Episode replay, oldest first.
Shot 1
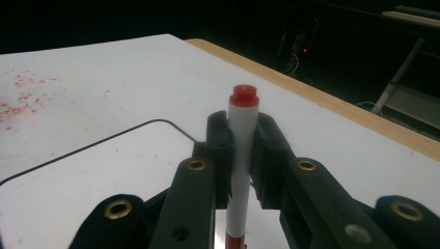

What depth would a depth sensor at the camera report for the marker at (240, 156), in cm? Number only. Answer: 9
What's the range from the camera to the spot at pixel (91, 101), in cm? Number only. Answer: 28
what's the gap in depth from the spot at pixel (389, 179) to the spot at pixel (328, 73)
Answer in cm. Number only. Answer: 142
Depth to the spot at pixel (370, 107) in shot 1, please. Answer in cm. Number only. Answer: 144
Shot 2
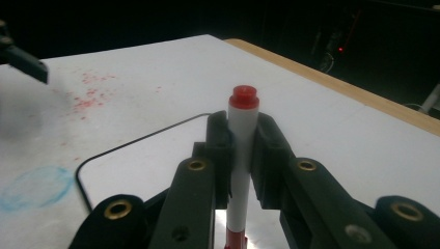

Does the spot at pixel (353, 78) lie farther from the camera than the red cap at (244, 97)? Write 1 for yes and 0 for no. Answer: 1
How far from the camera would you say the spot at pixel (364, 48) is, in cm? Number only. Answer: 154
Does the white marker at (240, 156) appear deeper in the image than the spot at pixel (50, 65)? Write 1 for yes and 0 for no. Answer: 0
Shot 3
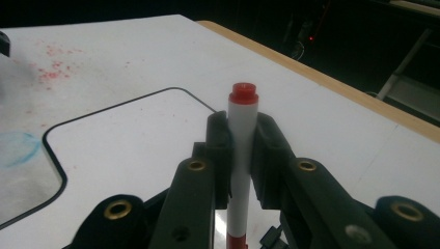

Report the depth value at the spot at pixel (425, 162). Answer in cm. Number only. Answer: 26
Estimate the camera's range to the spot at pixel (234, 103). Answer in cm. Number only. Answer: 9
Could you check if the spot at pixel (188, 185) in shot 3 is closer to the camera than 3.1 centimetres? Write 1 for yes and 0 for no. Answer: 0
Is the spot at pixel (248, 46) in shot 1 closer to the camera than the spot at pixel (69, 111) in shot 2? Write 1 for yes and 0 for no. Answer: 0
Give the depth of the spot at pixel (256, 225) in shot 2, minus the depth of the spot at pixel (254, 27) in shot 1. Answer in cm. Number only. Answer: -127
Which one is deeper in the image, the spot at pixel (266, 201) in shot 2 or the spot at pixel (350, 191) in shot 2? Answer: spot at pixel (350, 191) in shot 2
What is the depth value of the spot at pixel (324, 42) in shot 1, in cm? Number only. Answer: 163
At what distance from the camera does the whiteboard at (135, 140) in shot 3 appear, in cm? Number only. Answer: 21
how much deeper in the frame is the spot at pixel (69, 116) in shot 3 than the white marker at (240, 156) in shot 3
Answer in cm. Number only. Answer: 14
